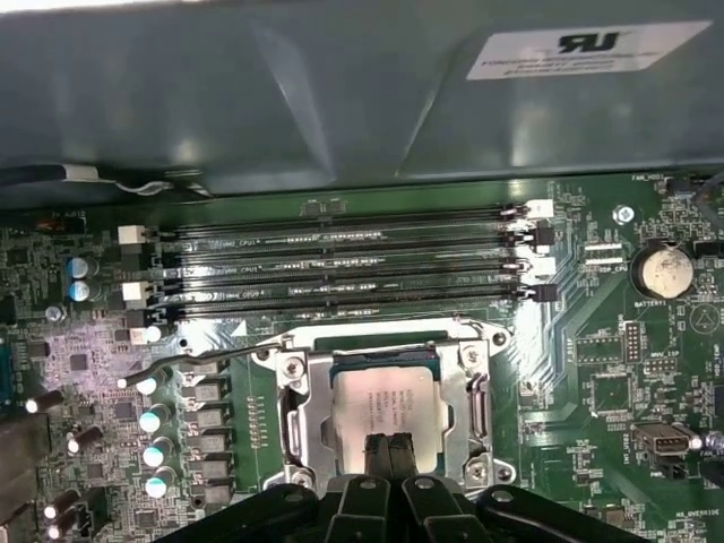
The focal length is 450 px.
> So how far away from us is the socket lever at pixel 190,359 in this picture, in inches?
Around 7.0 inches
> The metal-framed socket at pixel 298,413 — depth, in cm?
Around 17.1 centimetres
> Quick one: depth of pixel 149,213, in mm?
Around 178 millimetres
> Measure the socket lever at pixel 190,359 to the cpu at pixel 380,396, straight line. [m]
Around 0.077 metres
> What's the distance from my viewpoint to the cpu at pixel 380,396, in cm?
Around 17.4 centimetres
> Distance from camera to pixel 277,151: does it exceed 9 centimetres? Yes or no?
Yes
